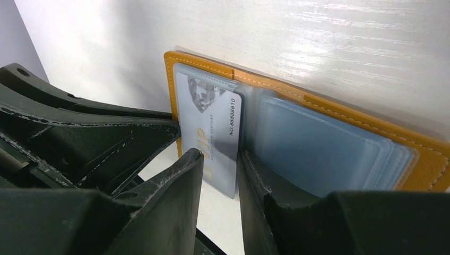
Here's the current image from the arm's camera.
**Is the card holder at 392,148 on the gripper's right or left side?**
right

